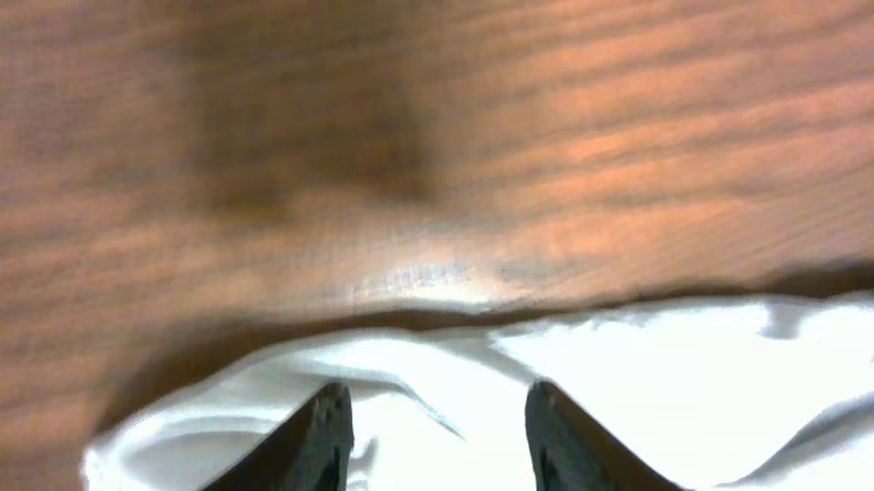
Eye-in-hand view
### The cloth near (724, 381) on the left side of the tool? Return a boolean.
False

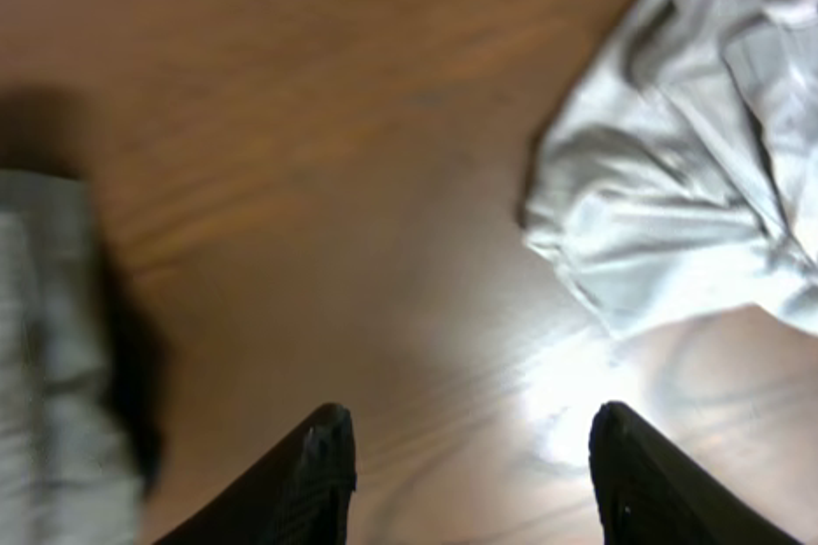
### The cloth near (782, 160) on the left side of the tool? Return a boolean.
False

